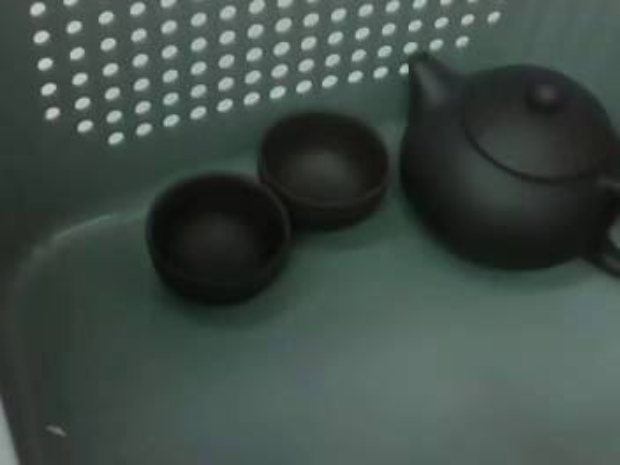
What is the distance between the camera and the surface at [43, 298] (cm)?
35.8
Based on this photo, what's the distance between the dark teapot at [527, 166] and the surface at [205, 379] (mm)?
126
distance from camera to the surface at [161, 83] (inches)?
13.7
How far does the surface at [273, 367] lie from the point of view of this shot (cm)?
35.1
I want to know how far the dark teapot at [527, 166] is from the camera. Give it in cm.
34.9
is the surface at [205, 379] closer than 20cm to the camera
No
